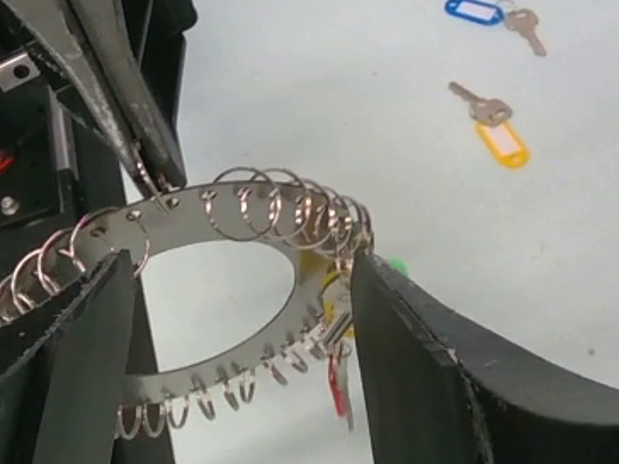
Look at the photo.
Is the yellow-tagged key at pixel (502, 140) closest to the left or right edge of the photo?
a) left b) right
b
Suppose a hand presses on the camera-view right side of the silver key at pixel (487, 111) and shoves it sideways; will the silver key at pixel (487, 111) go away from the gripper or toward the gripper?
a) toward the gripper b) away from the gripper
a
